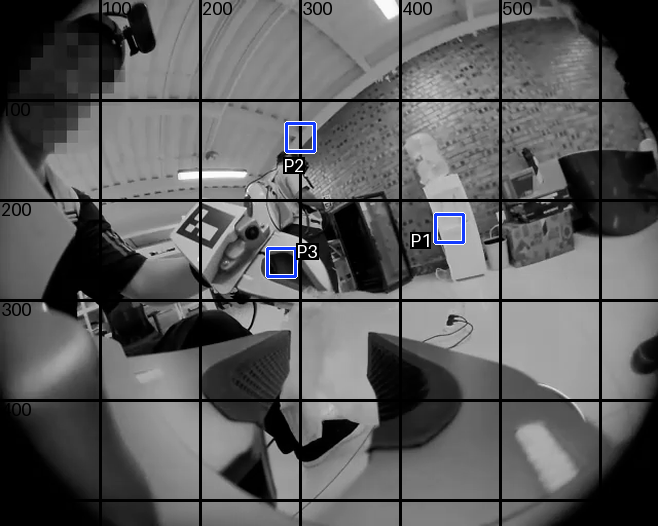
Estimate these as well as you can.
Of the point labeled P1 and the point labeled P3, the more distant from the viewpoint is the point labeled P1.
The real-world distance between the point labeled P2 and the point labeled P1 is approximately 273 centimeters.
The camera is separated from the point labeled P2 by 233 centimeters.
